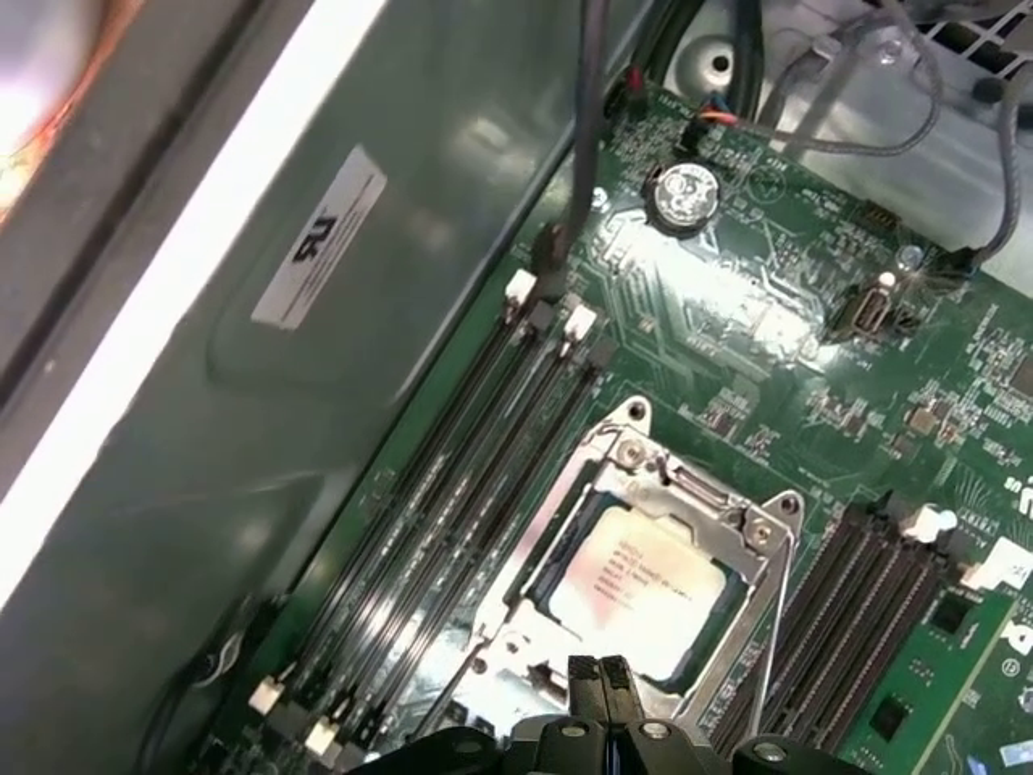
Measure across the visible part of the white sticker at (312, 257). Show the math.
Physical size ~ 3.0 cm
Edges: (271, 325), (372, 161)
Size in the image = sqrt((372 - 271)**2 + (325 - 161)**2) = 193 px
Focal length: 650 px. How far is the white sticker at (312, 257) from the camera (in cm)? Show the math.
Depth = focal length * physical size / size in the image = 650 * 3.0 / 193 = 10.1 cm
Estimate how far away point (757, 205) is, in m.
0.206
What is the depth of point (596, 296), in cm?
20.6
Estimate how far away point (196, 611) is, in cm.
15.5
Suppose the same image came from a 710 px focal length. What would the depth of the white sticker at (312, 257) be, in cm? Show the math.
Depth = focal length * physical size / size in the image = 710 * 3.0 / 193 = 11.0 cm
